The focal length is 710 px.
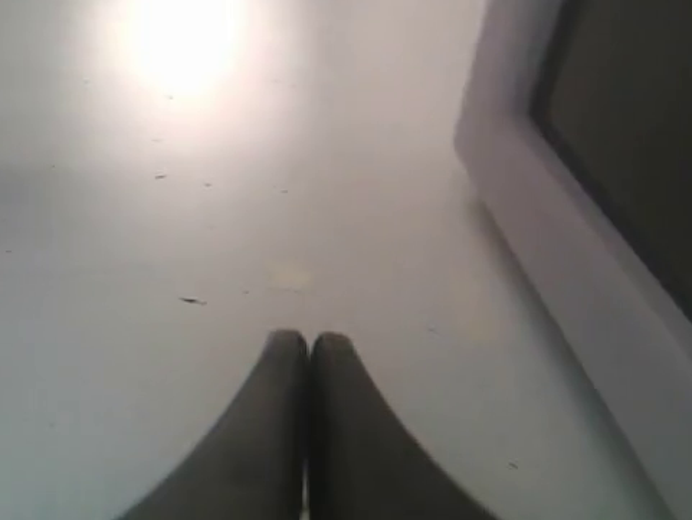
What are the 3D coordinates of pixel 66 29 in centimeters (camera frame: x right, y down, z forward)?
(-23.7, -19.5, 57.9)

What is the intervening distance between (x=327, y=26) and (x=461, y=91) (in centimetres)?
15.4

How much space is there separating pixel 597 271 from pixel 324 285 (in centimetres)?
13.3

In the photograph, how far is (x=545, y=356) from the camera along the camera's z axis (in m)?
0.351

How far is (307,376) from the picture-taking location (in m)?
0.101

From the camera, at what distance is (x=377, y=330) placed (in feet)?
1.156

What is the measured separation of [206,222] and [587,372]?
0.213 m

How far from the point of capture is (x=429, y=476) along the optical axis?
0.080 metres

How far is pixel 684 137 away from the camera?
0.888 ft

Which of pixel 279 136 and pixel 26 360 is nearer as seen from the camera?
pixel 26 360

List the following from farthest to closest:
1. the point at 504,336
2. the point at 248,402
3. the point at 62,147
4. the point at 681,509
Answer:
the point at 62,147
the point at 504,336
the point at 681,509
the point at 248,402

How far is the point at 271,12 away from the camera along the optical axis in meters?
0.644

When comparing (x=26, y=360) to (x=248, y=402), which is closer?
(x=248, y=402)

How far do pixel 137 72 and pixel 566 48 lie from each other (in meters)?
0.328

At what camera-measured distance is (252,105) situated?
0.509m

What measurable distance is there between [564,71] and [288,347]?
0.944 feet

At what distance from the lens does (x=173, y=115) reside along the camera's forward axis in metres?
0.487

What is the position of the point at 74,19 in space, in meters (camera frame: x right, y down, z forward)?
(-0.237, -0.209, 0.596)

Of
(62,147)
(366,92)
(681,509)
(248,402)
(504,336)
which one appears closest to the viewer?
(248,402)

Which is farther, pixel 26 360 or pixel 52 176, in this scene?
pixel 52 176

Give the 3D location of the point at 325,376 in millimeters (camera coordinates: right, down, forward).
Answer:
(-3, 16, 100)

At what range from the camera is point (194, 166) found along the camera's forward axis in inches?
17.50

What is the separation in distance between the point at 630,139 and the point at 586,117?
0.036 metres
